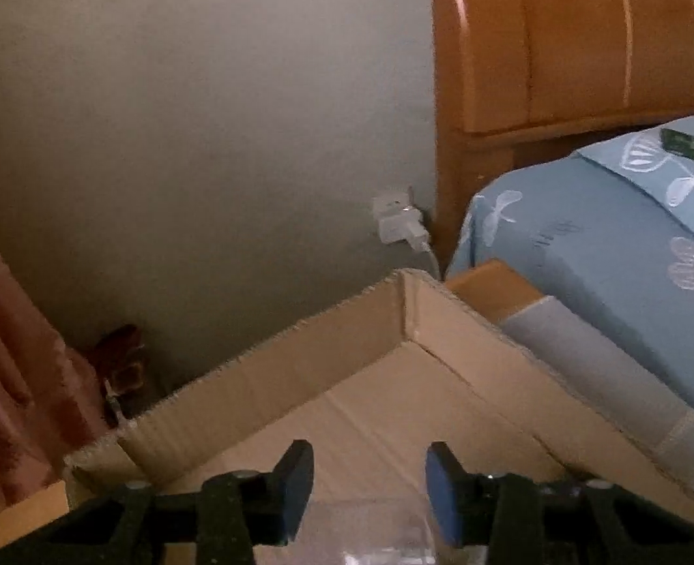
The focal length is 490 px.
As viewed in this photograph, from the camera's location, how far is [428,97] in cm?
83.8

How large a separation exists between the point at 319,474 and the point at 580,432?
0.153 meters

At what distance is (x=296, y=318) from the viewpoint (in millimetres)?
998

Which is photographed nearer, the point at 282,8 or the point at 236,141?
the point at 282,8

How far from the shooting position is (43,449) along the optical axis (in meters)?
0.508

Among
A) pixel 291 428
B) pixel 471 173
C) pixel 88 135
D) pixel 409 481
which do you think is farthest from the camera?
pixel 471 173

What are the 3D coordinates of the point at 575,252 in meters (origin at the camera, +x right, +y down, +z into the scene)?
(0.294, -0.044, 0.579)

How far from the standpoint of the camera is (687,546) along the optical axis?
56 mm

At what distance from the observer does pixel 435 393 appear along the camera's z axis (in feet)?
1.018

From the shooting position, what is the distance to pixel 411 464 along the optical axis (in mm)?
273

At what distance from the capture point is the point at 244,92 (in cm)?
71.1

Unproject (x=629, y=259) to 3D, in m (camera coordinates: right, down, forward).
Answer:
(0.369, -0.039, 0.561)

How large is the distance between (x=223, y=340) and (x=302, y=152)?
401 millimetres

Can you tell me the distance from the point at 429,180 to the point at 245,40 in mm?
452

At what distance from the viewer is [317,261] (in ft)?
3.098

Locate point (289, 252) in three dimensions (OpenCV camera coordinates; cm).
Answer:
(-10.9, -5.7, 90.7)

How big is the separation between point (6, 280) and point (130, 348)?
33.1 centimetres

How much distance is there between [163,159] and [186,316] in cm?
31.0

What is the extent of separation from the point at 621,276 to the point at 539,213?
15.6 cm

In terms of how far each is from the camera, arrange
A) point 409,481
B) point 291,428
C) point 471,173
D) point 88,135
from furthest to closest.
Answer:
point 471,173
point 88,135
point 291,428
point 409,481

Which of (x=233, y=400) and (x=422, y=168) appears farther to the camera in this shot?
(x=422, y=168)

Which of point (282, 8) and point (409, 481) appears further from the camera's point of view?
point (282, 8)

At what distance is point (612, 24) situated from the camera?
2.188 ft
